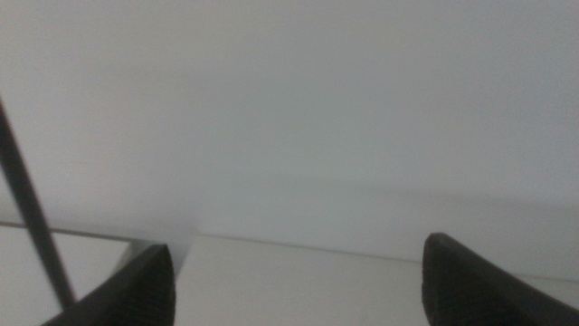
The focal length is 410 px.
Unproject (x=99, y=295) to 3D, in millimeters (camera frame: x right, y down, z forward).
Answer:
(-41, 28, 88)

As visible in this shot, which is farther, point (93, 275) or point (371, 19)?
point (93, 275)

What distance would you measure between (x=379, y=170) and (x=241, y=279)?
0.904ft

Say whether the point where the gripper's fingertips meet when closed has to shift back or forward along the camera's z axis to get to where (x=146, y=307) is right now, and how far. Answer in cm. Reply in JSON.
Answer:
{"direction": "back", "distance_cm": 2.3}

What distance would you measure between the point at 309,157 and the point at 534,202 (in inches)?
13.16

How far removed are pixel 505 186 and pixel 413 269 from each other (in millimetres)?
200

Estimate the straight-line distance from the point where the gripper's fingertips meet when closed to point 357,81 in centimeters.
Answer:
43.4

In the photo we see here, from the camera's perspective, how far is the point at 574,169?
0.559m

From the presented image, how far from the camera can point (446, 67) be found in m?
0.500

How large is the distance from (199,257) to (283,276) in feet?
0.476

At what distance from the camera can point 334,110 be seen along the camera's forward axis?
1.808 feet

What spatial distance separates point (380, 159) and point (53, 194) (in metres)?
0.544

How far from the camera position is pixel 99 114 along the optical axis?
0.599 meters

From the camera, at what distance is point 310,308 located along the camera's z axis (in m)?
0.611

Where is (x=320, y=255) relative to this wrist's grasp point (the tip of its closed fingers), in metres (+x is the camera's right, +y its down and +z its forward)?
(0.050, 0.127, 0.581)

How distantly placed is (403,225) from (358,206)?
0.081 meters

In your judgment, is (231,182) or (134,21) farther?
(231,182)

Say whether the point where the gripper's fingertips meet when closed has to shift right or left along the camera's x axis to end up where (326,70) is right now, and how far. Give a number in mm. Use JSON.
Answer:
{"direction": "right", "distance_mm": 43}

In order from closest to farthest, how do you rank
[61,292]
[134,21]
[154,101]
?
[61,292] < [134,21] < [154,101]

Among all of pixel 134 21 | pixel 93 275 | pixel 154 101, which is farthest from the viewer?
pixel 93 275

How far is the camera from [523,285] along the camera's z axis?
0.282 feet

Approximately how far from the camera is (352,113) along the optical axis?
1.804ft

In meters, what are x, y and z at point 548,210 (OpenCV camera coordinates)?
(0.383, 0.070, 0.607)

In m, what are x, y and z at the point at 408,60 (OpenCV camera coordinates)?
(0.145, -0.125, 0.499)

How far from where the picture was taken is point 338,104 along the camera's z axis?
54.5cm

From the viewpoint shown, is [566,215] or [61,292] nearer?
[61,292]

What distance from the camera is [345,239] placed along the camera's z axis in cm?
68.1
